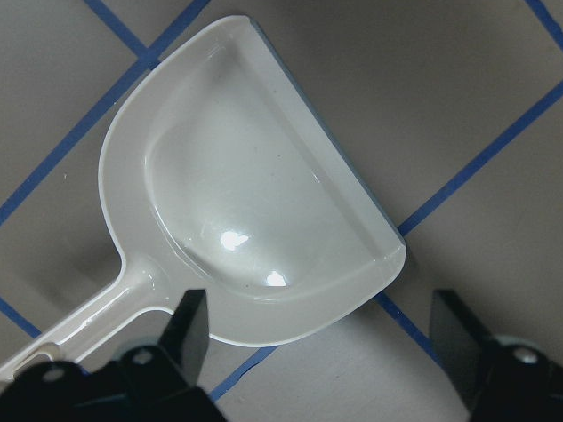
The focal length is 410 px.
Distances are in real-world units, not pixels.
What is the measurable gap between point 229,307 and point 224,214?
74 mm

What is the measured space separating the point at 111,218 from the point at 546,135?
13.76 inches

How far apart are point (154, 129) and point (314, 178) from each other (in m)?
0.128

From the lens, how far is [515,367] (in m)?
0.098

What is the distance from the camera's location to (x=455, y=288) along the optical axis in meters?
0.348

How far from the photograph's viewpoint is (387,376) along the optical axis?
35.8cm

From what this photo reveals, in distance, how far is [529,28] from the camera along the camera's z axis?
31.2 cm

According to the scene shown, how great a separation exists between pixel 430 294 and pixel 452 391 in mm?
91

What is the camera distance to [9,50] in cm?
32.1

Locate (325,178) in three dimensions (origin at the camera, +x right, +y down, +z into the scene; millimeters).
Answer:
(34, -26, 318)

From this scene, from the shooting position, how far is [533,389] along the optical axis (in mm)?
93

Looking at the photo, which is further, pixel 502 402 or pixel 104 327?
pixel 104 327

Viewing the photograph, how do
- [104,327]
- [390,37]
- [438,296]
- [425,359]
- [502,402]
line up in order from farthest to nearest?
[425,359] > [390,37] > [104,327] > [438,296] > [502,402]

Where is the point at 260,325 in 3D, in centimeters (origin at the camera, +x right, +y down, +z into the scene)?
(-1.7, 9.0, 32.1)

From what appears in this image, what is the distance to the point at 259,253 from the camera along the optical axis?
0.330m

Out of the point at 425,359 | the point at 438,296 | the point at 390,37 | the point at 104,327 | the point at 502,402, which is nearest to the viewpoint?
the point at 502,402

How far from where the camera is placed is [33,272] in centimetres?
35.0

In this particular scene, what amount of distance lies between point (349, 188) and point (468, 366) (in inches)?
8.29

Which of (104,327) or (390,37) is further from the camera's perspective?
(390,37)

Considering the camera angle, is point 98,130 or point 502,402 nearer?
point 502,402

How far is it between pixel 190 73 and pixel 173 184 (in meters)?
0.085

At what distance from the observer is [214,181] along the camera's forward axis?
320mm

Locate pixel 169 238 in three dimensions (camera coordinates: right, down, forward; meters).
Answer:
(-0.088, 0.022, 0.324)
